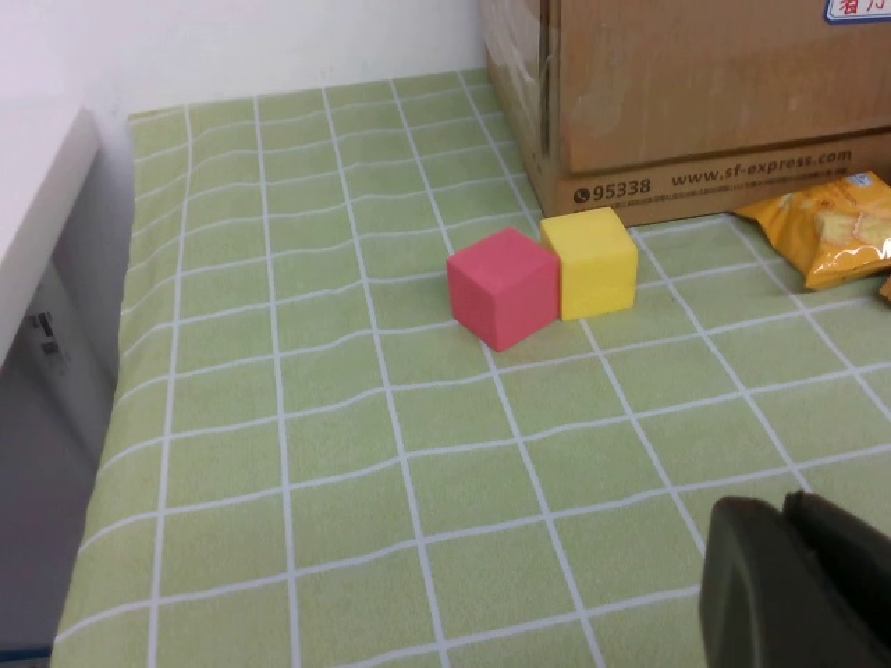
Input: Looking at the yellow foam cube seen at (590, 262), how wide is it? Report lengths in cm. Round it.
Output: 4 cm
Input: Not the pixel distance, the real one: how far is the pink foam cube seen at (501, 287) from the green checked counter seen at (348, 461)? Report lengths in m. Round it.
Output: 0.10 m
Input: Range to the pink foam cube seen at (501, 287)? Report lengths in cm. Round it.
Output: 37 cm
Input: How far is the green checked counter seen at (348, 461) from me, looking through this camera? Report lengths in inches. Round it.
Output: 14 in
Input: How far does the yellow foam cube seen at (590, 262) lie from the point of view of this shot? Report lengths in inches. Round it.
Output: 15 in
